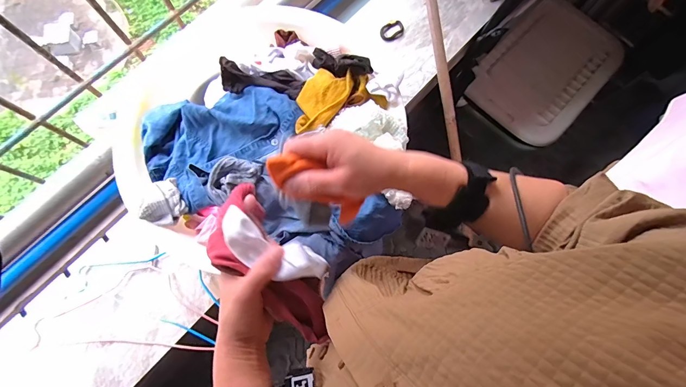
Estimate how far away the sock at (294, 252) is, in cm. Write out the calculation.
Edges: (222, 219), (325, 277)
Real size ~ 12.3 cm
Size in the image = sqrt((325 - 222)**2 + (277 - 219)**2) = 118 px
Focal length ~ 340 px
Depth = focal length * real size / size in the image = 340 * 12.3 / 118 = 35.4 cm
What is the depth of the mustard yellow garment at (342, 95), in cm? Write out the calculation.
Edges: (294, 126), (386, 97)
Real size ~ 15.8 cm
Size in the image = sqrt((386 - 294)**2 + (126 - 97)**2) = 96 px
Depth = focal length * real size / size in the image = 340 * 15.8 / 96 = 56.0 cm
